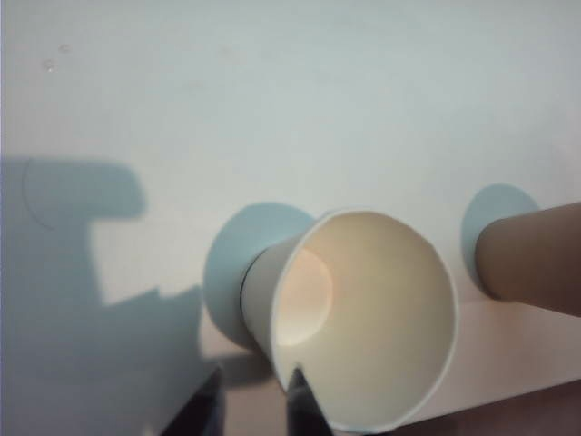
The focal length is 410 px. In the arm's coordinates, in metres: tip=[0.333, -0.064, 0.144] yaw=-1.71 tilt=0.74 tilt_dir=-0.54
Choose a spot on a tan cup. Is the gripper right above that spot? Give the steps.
Tan cup: pixel (527, 253)
Going straight down, the gripper lands at: (198, 331)
Gap right in the image ≈ 0.166 m
Gap up in the image ≈ 0.043 m
Image right, in the arm's axes = (cos(yaw), sin(yaw)) = (cos(-1.71), sin(-1.71)) = (-0.139, -0.990)
Image up, in the arm's axes = (-sin(yaw), cos(yaw)) = (0.990, -0.139)
Move = gap right × image right + gap up × image up = 0.166 × (-0.139, -0.990) + 0.043 × (0.990, -0.139) = (0.019, -0.170) m
Goal = tip + move = (0.333, -0.064) + (0.019, -0.170) = (0.352, -0.234) m
Length of the move = √(0.019² + (-0.170)²) = 0.171 m
Lined up (within 0.02 m)? 0.171 ≥ 0.02, so no
